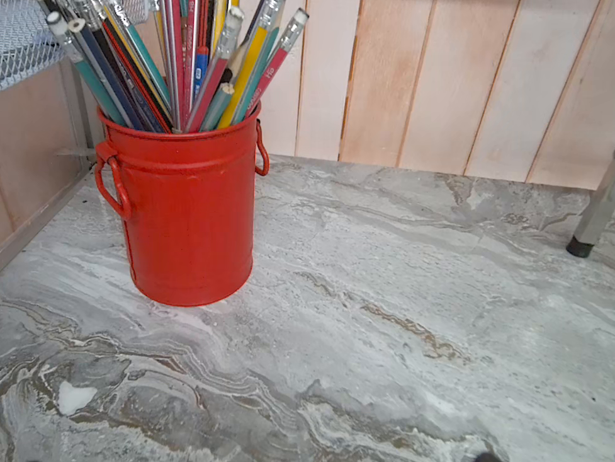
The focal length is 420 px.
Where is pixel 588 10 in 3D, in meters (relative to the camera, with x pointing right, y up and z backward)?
(0.246, 0.183, -0.414)

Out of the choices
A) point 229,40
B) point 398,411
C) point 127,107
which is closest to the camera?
point 229,40

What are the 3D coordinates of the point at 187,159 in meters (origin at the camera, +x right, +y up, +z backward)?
(-0.066, 0.035, -0.222)

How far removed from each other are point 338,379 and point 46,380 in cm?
16.6

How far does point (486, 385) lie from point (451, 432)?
0.134 ft

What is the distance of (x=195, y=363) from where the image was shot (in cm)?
24.3

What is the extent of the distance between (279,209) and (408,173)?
0.507 ft

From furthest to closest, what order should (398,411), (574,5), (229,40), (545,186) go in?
(545,186) > (574,5) > (398,411) > (229,40)

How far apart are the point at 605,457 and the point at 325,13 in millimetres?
385

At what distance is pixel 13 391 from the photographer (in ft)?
0.699

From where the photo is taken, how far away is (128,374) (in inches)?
9.11

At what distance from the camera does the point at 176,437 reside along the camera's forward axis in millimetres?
207

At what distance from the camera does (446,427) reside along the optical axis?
233mm

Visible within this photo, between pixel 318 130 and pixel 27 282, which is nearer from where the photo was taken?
pixel 27 282

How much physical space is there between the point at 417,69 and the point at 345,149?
0.104 metres

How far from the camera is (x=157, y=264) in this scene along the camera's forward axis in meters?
0.260

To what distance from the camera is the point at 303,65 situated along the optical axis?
0.447 meters

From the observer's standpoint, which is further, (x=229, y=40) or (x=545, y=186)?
(x=545, y=186)

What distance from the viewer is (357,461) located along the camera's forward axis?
0.212 m

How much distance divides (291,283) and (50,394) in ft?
0.538

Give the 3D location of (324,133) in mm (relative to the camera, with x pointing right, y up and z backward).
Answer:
(15, 100, -480)

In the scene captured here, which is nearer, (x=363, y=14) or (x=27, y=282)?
(x=27, y=282)

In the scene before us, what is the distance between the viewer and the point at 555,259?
0.362 m
